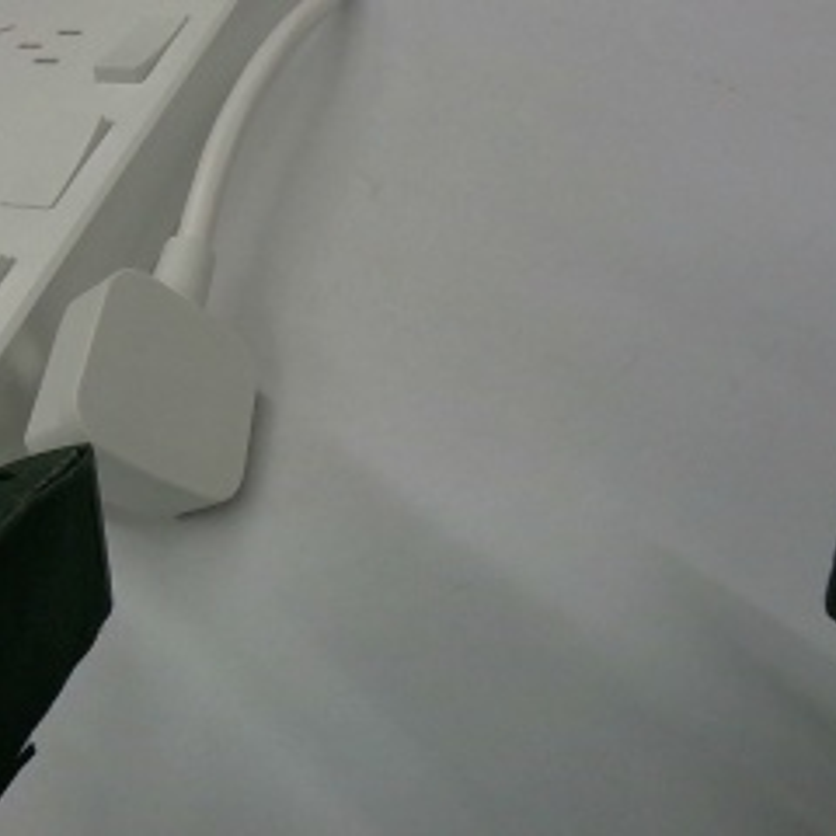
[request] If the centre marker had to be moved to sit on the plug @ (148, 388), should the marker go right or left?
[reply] left
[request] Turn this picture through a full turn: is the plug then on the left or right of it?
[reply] left
